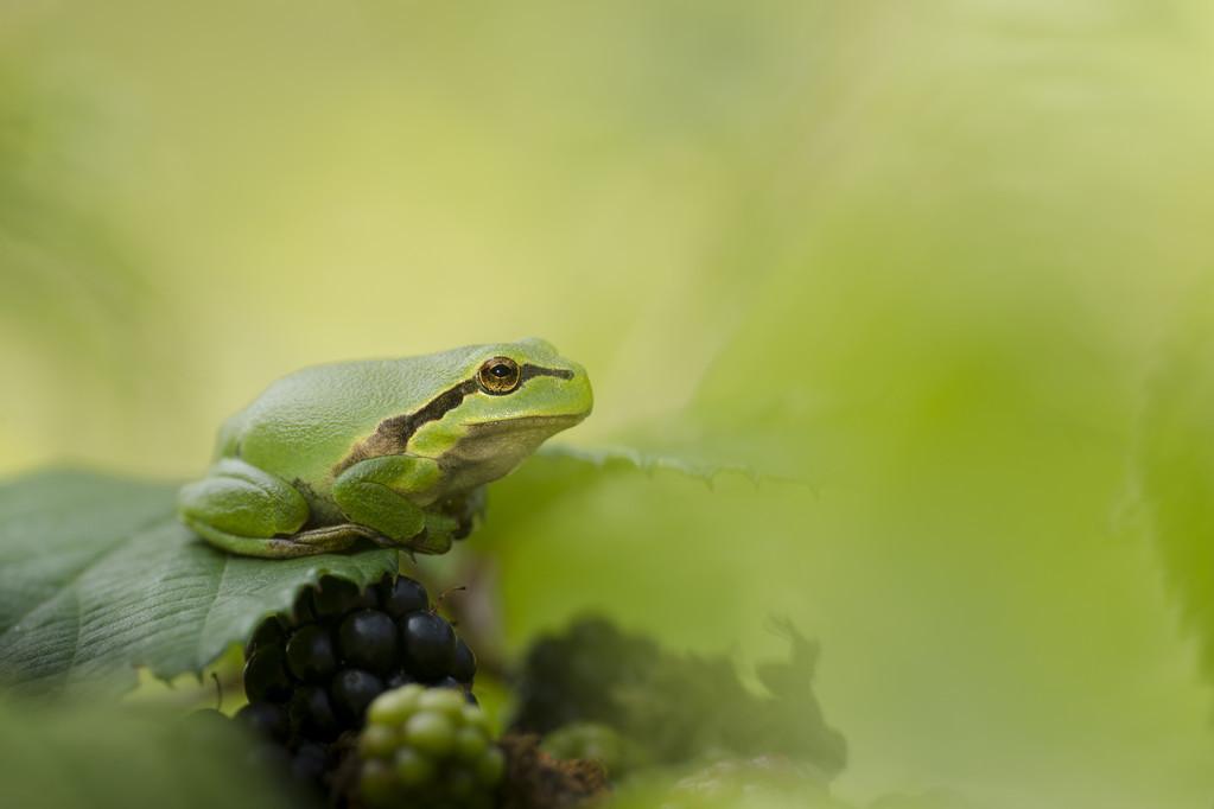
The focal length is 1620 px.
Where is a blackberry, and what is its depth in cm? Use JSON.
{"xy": [345, 668], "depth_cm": 13.3}
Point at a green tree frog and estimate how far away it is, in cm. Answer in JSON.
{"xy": [381, 447], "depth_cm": 15.9}
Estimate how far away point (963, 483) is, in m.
0.134
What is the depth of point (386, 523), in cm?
15.5
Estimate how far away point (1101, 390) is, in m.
0.134
